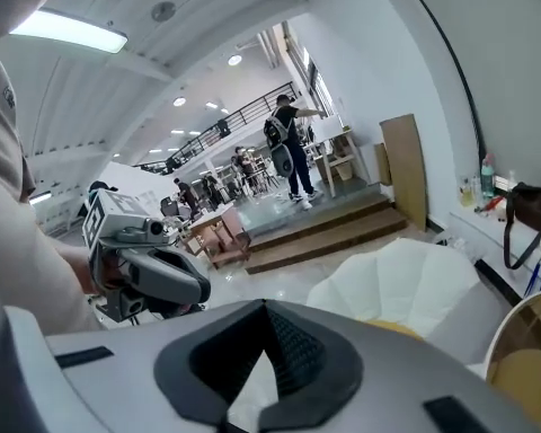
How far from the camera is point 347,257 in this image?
1.597m

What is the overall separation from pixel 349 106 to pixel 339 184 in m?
1.260

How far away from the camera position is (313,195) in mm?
2768

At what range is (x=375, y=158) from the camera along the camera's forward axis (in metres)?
2.004

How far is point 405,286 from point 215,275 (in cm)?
236.8

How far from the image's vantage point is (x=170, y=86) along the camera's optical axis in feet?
6.236

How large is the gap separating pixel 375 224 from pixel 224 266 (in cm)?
215.4

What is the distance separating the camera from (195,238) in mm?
2529

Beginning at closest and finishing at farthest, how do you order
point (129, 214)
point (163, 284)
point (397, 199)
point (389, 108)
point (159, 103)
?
point (163, 284) < point (129, 214) < point (389, 108) < point (397, 199) < point (159, 103)

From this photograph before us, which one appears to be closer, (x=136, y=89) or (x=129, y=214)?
(x=129, y=214)

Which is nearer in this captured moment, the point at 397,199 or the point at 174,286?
the point at 174,286

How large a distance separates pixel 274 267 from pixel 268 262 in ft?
0.312

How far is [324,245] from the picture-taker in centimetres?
179.9

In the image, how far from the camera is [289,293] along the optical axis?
152.8 cm

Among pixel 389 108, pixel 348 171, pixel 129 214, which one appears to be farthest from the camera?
pixel 348 171

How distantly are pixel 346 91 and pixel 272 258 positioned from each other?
254.0 centimetres

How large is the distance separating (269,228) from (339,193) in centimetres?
118.9

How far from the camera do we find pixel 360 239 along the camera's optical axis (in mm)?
1676

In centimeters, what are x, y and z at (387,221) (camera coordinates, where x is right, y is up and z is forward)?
(125.5, -4.9, 164.0)

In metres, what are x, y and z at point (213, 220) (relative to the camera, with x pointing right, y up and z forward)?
(-0.803, -0.054, 2.338)

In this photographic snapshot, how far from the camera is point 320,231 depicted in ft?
6.779

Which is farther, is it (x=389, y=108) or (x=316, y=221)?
(x=316, y=221)

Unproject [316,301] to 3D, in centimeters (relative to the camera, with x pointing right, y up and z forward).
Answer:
(26.6, -49.2, 91.0)
